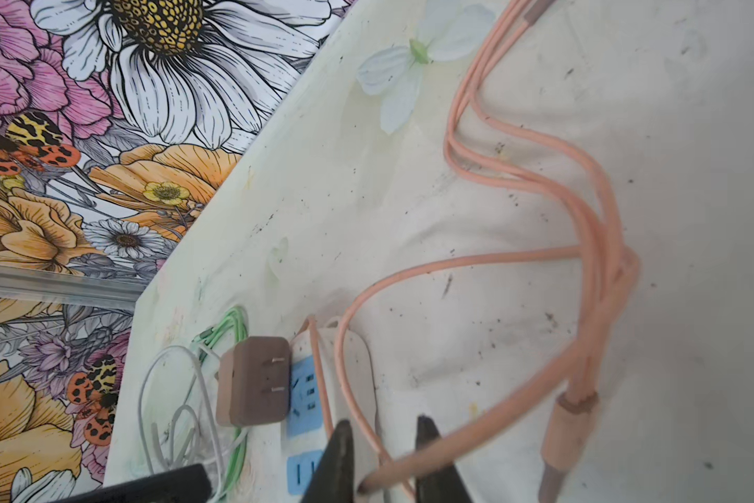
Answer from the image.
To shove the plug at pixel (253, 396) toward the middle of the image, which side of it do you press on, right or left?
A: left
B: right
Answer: A
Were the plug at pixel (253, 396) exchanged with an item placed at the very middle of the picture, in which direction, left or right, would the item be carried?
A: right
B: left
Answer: B
